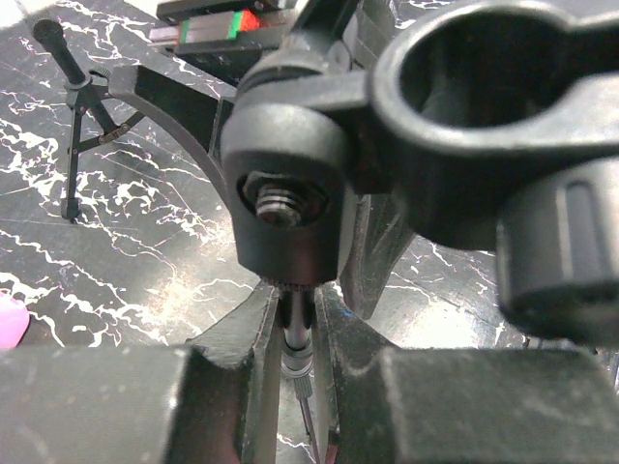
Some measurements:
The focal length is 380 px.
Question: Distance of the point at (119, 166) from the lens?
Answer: around 405 mm

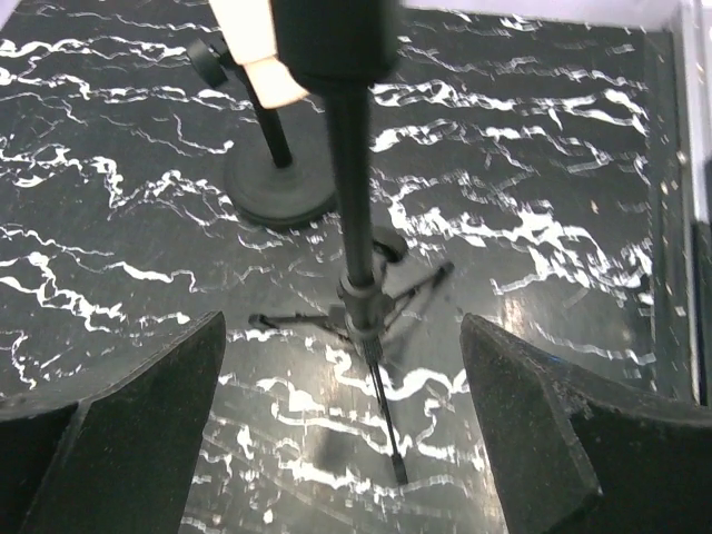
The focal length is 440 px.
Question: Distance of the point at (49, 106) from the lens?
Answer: around 453 mm

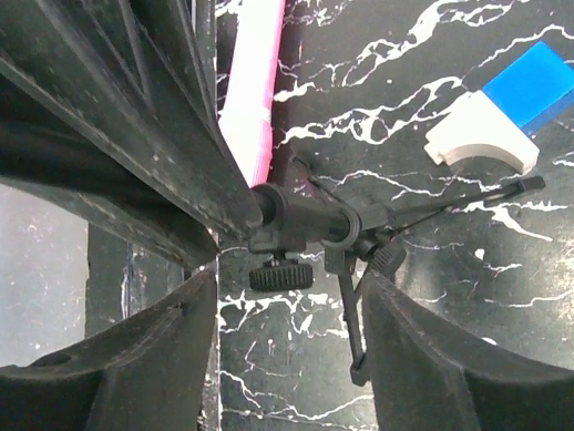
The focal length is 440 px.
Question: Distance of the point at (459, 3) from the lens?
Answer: around 286 mm

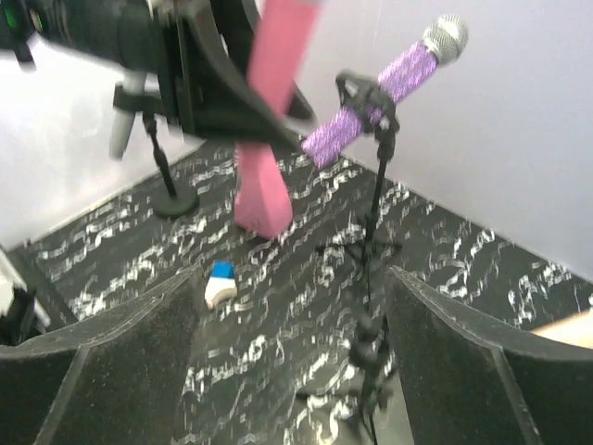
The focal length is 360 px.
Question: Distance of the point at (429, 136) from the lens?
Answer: around 772 mm

